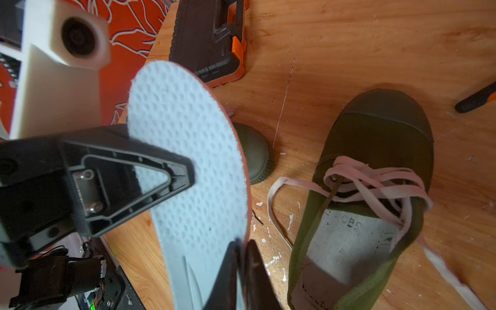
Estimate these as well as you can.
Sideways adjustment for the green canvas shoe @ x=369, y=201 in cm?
right: 9.8

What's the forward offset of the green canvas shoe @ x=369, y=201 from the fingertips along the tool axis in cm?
4.3

